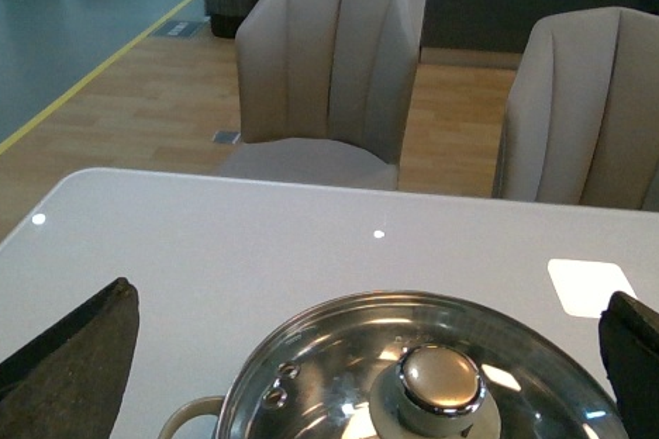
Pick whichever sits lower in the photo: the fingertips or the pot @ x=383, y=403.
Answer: the pot @ x=383, y=403
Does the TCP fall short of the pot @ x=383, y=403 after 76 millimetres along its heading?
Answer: yep
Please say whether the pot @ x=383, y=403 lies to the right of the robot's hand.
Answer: yep
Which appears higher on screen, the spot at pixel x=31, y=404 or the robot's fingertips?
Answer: the robot's fingertips
